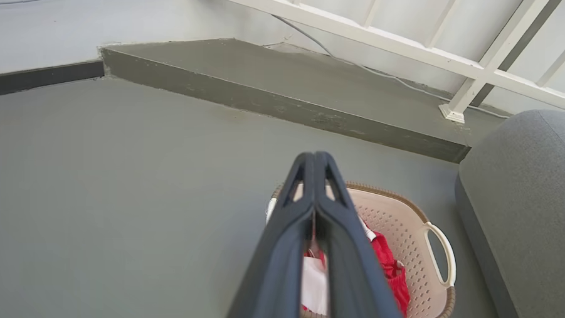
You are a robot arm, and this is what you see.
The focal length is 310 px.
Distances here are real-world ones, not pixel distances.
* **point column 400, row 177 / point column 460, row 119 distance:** 36.7cm
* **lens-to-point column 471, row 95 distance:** 91.7cm
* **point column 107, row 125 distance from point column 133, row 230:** 27.2cm
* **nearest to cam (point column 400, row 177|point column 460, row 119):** point column 400, row 177
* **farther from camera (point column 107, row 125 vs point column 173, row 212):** point column 107, row 125
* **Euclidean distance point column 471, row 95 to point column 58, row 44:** 112.0cm
